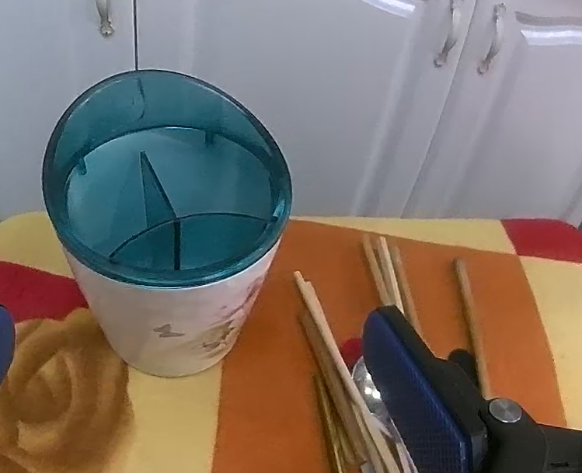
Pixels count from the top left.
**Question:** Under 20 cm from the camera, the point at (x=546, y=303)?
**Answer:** no

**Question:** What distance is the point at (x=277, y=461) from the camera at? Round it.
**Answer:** 25 cm

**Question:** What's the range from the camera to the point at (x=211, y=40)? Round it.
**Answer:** 56 cm

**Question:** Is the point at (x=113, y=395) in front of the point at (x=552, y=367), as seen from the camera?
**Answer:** yes

